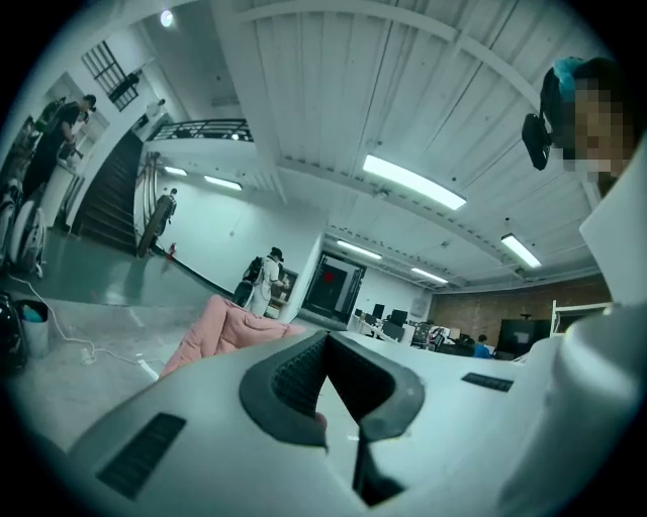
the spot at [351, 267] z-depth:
5.3 m
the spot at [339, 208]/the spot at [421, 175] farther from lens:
the spot at [339, 208]
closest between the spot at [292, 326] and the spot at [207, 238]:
the spot at [292, 326]
